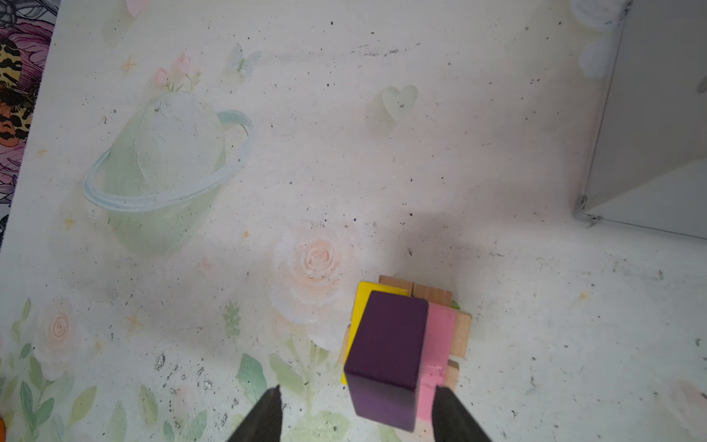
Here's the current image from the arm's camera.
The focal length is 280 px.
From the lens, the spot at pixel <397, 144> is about 0.261 m away.
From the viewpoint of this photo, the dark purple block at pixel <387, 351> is 0.113 m away.
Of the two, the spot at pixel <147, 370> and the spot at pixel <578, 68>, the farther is the spot at pixel <147, 370>.
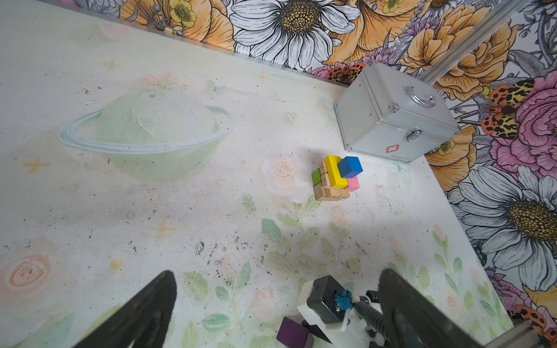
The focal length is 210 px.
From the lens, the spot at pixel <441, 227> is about 0.588 m away.
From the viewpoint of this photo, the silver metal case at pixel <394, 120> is 0.469 m away.
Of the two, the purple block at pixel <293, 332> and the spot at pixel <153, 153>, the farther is the spot at pixel <153, 153>.
